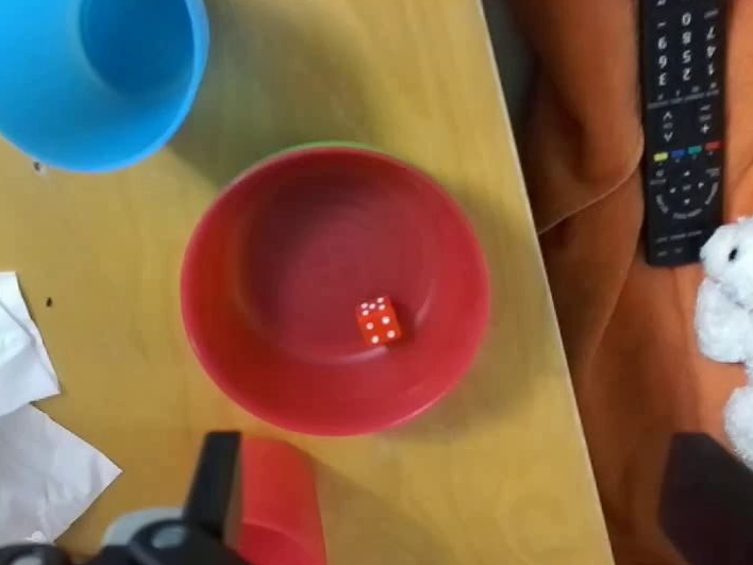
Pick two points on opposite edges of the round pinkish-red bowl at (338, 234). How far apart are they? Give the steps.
True size ≈ 12.0 cm
Edges: (181, 290), (488, 290)
Apparent size = 488 - 181 = 307 px
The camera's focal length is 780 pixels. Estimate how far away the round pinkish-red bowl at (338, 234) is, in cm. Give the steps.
Distance = focal length · true size / apparent size = 780 · 12.0 / 307 = 30.5 cm
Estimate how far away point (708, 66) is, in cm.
47.9
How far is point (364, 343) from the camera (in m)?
0.359
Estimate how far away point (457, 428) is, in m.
0.388
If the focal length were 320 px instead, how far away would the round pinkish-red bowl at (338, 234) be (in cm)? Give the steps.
Distance = focal length · true size / apparent size = 320 · 12.0 / 307 = 12.5 cm
